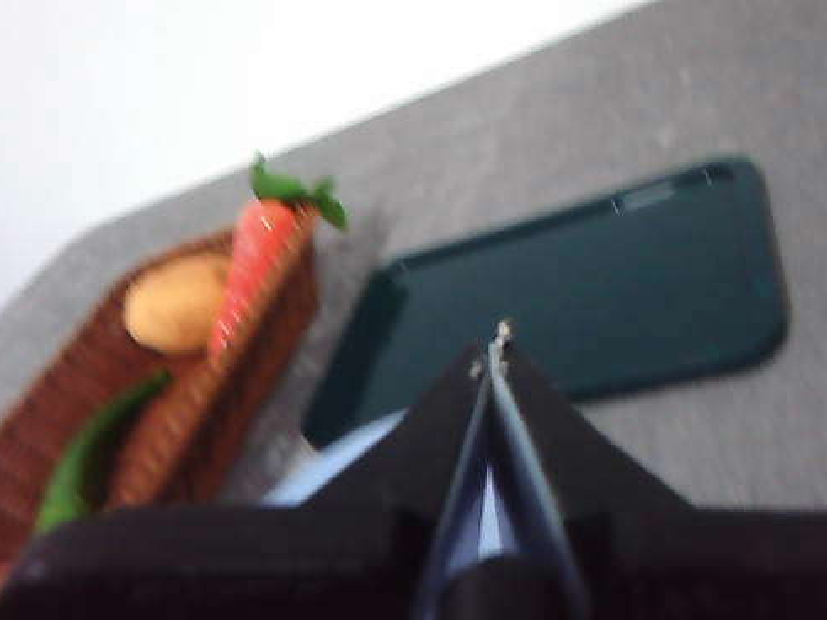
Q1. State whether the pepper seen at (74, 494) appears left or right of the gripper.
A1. left

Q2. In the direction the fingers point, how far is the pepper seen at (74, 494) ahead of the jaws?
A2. 9.5 in

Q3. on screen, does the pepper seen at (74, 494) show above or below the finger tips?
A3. below

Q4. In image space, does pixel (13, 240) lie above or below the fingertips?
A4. above

